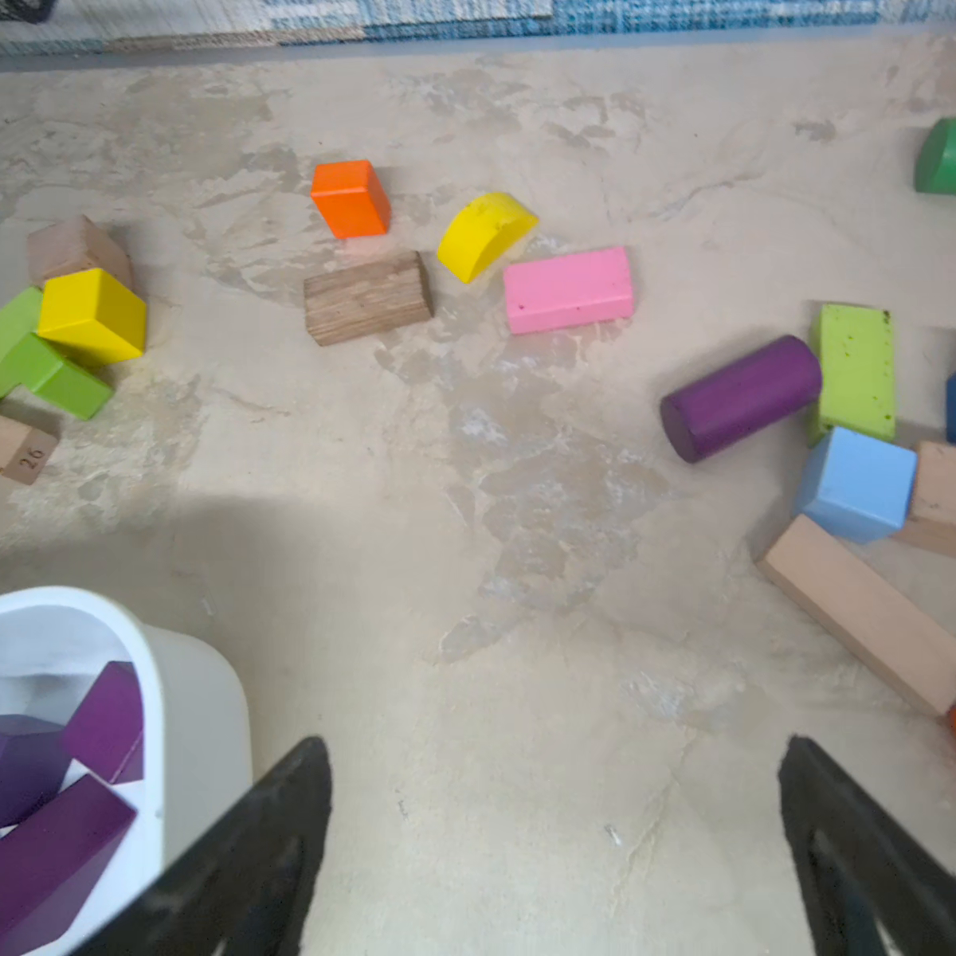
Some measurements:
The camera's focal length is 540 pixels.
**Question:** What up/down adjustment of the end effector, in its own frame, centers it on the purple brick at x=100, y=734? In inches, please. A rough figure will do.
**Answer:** It's 3 in down.

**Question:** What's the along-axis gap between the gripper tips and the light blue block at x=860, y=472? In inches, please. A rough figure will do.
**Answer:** About 5 in.

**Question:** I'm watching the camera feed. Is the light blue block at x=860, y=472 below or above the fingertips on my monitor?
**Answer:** The light blue block at x=860, y=472 appears above the fingertips in the camera image.

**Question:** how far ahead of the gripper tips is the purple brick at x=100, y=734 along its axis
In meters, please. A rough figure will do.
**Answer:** 0.08 m ahead.

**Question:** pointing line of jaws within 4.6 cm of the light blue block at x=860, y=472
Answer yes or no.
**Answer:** No.

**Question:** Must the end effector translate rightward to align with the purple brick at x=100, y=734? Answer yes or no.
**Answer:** No.

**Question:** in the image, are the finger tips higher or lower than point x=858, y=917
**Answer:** In the image, the finger tips appear higher than point x=858, y=917.

